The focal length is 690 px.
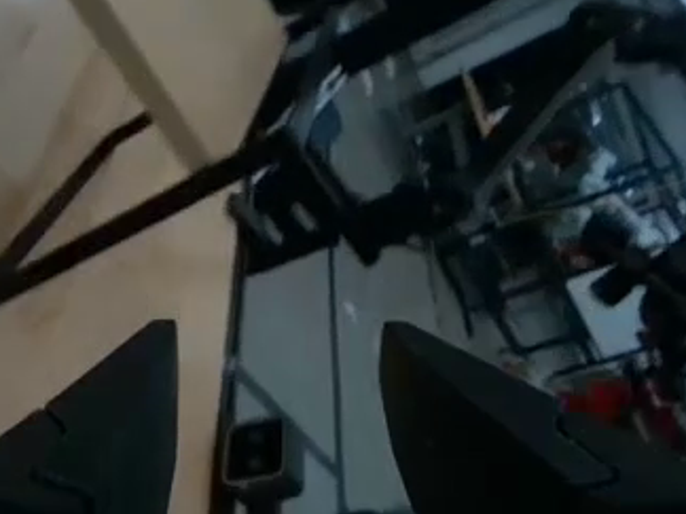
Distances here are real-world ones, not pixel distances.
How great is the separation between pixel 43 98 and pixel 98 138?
0.052 meters

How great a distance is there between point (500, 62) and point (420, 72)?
0.480 meters

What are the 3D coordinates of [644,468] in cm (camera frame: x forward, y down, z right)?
(6.7, 1.9, 2.6)

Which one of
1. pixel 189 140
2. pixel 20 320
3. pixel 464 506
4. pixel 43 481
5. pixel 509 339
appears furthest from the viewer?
pixel 509 339

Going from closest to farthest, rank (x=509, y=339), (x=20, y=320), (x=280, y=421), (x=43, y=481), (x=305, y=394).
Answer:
(x=43, y=481), (x=20, y=320), (x=280, y=421), (x=305, y=394), (x=509, y=339)

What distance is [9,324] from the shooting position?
32.0 cm

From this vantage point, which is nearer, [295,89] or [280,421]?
[280,421]

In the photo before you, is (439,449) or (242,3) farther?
(242,3)

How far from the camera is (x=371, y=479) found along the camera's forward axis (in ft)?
10.869

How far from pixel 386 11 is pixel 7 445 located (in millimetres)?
673

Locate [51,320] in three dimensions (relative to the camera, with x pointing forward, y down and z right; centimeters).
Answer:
(34.9, 3.5, -15.6)

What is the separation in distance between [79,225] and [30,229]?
4.5 cm

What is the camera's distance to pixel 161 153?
1.753ft

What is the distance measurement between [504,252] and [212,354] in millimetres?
4911

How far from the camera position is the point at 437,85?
4462 millimetres

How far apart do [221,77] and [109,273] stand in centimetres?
17.6

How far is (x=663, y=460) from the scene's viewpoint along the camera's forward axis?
0.069 meters

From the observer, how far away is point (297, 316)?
318.9cm

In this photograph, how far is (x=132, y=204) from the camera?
1.534 feet

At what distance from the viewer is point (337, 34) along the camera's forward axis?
27.57 inches

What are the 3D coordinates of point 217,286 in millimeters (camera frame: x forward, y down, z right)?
(540, 24, -102)

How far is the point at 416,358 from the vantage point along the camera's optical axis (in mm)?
92

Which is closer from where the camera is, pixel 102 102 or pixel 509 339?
pixel 102 102
